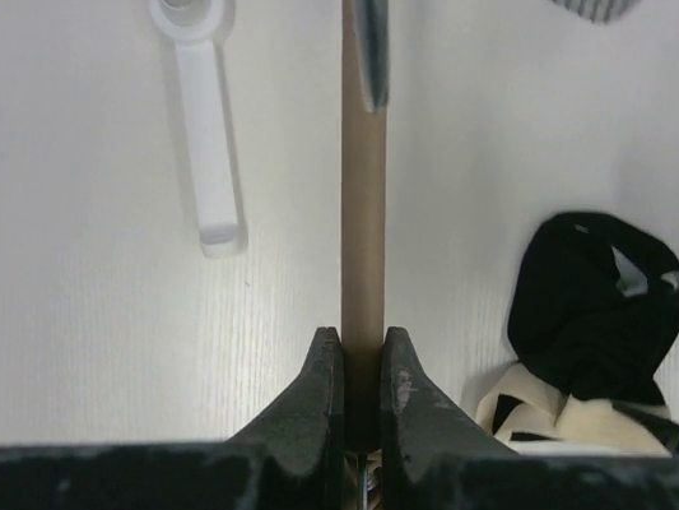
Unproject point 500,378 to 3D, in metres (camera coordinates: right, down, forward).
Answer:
(0.132, 0.101, 0.442)

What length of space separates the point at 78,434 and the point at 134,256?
14.5 centimetres

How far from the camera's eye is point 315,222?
437mm

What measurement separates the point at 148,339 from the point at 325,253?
15.3 cm

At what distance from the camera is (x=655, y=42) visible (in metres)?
0.439

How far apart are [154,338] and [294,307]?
4.37 inches

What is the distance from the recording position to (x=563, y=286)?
0.422m

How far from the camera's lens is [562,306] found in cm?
42.2

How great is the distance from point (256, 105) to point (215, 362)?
203 mm

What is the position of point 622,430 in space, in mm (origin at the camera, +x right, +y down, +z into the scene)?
(225, 139, 419)

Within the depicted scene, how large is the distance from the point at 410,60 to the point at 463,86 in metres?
0.046

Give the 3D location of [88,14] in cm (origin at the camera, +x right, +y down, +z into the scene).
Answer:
(-18.9, -18.1, 42.9)

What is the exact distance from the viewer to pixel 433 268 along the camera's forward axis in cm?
43.9

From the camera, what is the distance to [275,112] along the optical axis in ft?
1.425

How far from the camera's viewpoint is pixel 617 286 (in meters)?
0.424

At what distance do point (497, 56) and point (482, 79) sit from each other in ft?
0.074

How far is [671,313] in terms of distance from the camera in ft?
1.408

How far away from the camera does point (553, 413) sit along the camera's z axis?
41.4 cm
